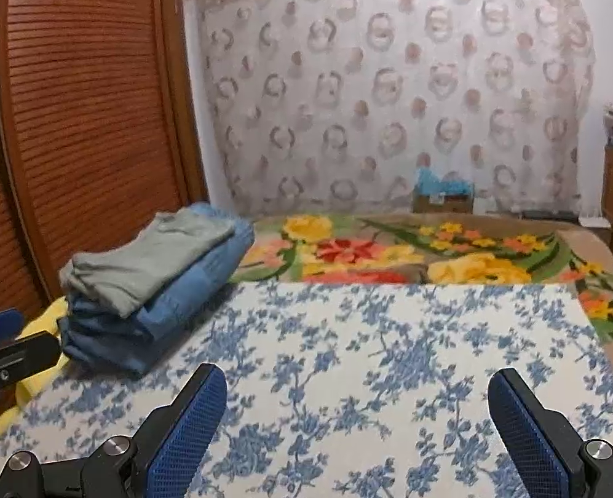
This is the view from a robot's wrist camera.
### From where this photo was taken, how far away is the spot at pixel [316, 83] in m? Use a full sentence.
The distance between the lens and the spot at pixel [316, 83] is 2.03 meters.

### Tell which is farther away: the spot at pixel [602, 42] or the spot at pixel [433, 305]. Use a full sentence.
Between the spot at pixel [433, 305] and the spot at pixel [602, 42], the one that lies farther from the camera is the spot at pixel [602, 42].

### Estimate how far from the lens the spot at pixel [457, 70] is. (in m) Use a full sentence.
The camera is separated from the spot at pixel [457, 70] by 1.77 meters.

### How far off is the spot at pixel [271, 240] from whoever took this picture in m? Use a full sentence.
In this image, the depth of the spot at pixel [271, 240] is roughly 1.44 meters.

### is the spot at pixel [212, 185] further away than 0.99 meters from cam
(Y/N)
Y.

### Camera distance of the spot at pixel [302, 207] in m? Use a full sentence.
The range from the camera to the spot at pixel [302, 207] is 2.36 meters.

### Calculate the distance from the spot at pixel [271, 240] to the spot at pixel [302, 207]. (in m) Use a full sentence.
The straight-line distance between the spot at pixel [271, 240] and the spot at pixel [302, 207] is 0.96 meters.

